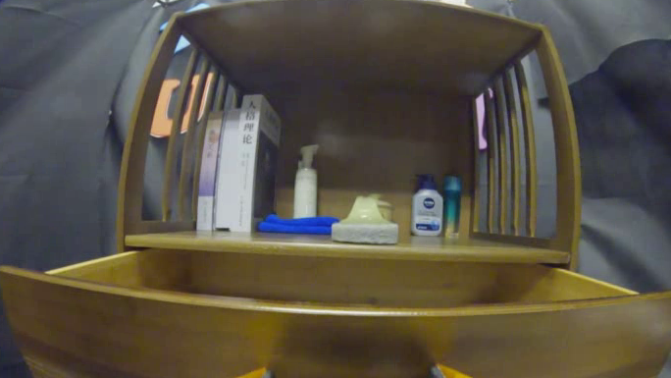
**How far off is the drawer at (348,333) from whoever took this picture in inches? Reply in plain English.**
Around 5 inches.

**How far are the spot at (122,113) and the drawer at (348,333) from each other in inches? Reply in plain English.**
It's about 53 inches.

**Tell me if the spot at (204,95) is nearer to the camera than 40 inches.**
yep

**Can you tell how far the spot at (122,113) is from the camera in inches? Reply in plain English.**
Estimated at 41 inches.

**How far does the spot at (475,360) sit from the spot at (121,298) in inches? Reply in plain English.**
7 inches or so.

